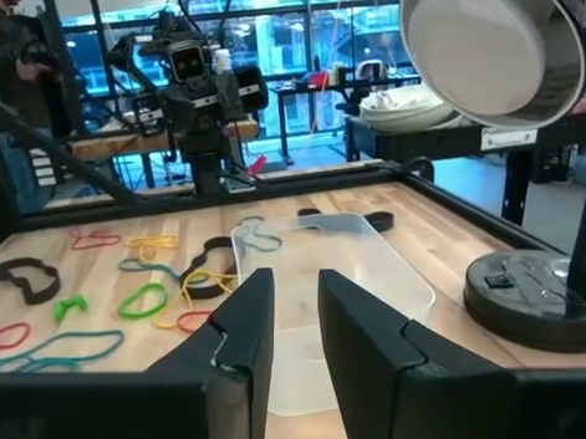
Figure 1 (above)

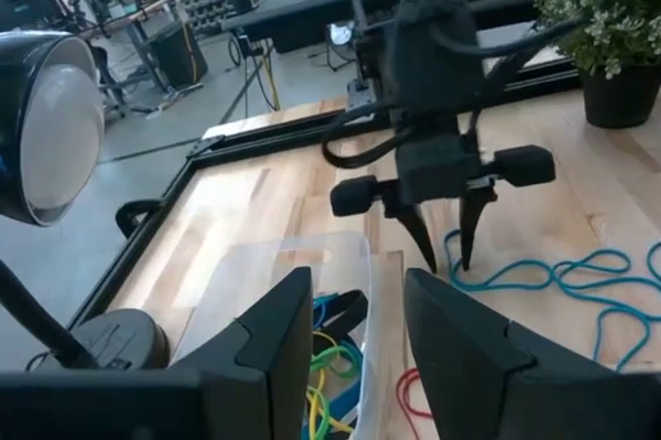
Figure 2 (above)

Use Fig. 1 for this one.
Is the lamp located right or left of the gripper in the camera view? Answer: right
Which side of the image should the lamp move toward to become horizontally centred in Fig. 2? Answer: right
